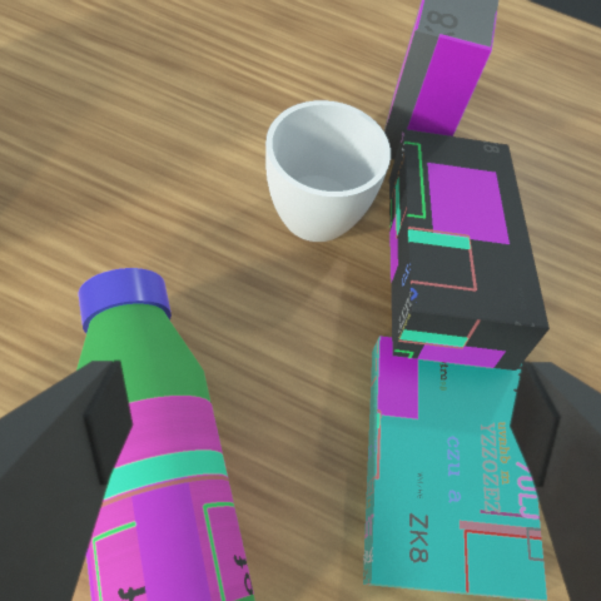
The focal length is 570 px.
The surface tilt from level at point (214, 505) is 49 degrees.
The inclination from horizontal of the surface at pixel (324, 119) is 88 degrees.
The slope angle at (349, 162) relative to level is 78 degrees.
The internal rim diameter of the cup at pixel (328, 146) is 4.4 centimetres.
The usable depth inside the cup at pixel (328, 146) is 3.7 centimetres.
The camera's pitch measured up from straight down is 28 degrees.
